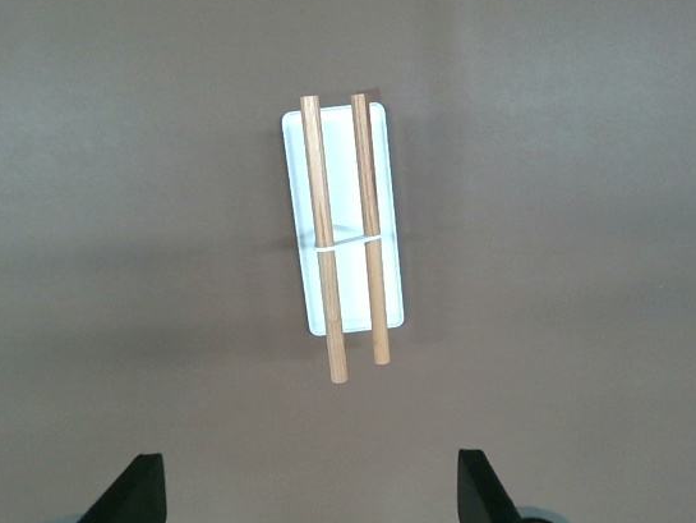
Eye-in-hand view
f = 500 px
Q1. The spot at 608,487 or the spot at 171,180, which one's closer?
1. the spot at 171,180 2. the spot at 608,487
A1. 1

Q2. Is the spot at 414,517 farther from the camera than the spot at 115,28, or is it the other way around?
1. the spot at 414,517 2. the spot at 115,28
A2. 1

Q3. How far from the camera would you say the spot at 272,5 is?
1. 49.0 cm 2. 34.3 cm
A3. 1

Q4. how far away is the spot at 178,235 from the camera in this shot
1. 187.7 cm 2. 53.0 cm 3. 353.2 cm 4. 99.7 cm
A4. 2

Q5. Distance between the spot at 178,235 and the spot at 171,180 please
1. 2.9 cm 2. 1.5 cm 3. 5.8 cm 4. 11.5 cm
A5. 3

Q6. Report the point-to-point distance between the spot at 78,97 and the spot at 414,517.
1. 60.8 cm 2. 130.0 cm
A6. 1

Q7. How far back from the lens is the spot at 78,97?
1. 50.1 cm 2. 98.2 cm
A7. 1

